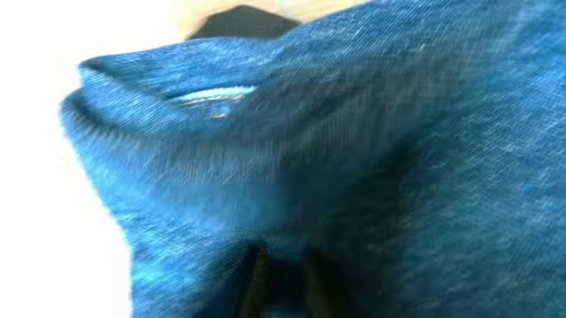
<question>Is the blue cloth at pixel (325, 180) to your left, gripper-wise? True or false?</question>
<answer>False.</answer>
<question>Vertical offset of the blue cloth w.r.t. gripper axis, gripper frame. Give it in inches.</question>
<answer>Up: 0.7in.</answer>
<question>Determine if the end effector, advanced 0.5in along its pointing direction, would still be short of the blue cloth. True or false?</question>
<answer>True.</answer>
